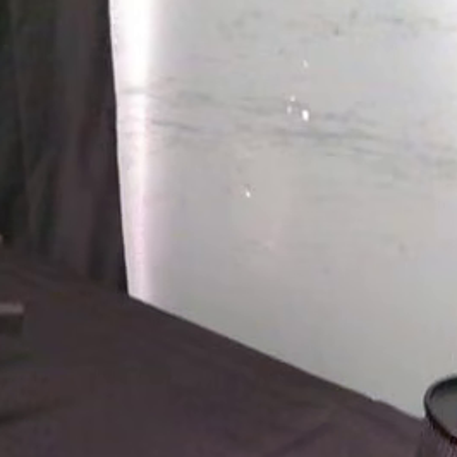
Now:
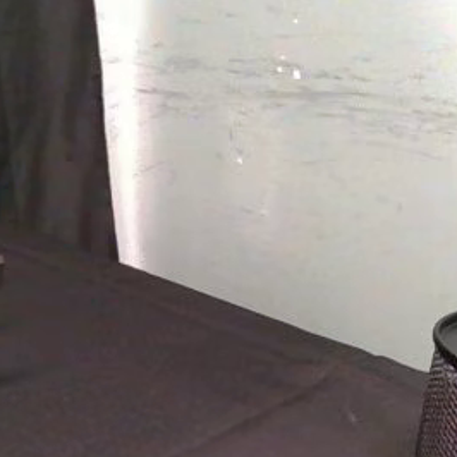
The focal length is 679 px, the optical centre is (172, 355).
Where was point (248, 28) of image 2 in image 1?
[259, 68]
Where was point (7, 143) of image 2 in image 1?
[23, 171]
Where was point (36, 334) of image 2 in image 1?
[50, 369]
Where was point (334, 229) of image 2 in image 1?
[338, 265]
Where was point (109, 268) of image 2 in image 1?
[119, 302]
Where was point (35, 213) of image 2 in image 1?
[47, 239]
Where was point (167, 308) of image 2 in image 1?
[175, 345]
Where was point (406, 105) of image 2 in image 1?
[410, 150]
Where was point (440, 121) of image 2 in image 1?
[443, 166]
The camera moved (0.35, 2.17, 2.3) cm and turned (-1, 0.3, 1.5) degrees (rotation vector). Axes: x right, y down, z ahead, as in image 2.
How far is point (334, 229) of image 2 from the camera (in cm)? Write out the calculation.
Same point in image 1: (338, 265)
Lens distortion: small
With the camera's turn undone = (338, 265) rotated by (1, -0.3, -1.5) degrees = (332, 249)
Disparity in y = 249 − 229 = 20 px
Pixels from centre = 249 − 355 = -106 px
Depth = (focal length × move down − pixels from centre × move ahead) ÷ disparity = (679 × 2.17 − (-106) × 2.3) ÷ 20 = (1473.43 − (-243.8)) ÷ 20 = 1717.23 ÷ 20 = 85.9 cm
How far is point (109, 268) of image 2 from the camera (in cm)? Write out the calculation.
Same point in image 1: (119, 302)
Lens distortion: small
With the camera's turn undone = (119, 302) rotated by (1, -0.3, -1.5) degrees = (114, 291)
Disparity in y = 291 − 268 = 23 px
Pixels from centre = 291 − 355 = -64 px
Depth = (focal length × move down − pixels from centre × move ahead) ÷ disparity = (679 × 2.17 − (-64) × 2.3) ÷ 23 = (1473.43 − (-147.2)) ÷ 23 = 1620.63 ÷ 23 = 70.5 cm
